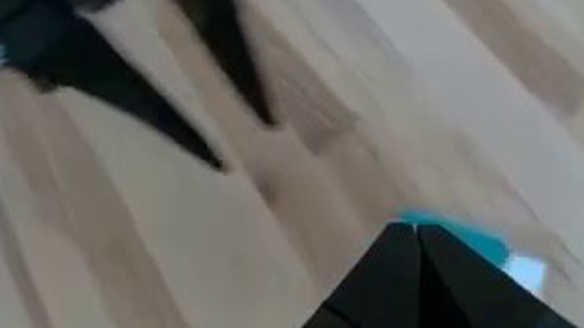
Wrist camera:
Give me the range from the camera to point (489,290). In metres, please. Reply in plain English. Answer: 0.077m or so.
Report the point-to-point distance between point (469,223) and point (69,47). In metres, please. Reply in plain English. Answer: 0.247m
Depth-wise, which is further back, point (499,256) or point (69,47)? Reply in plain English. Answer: Probably point (499,256).
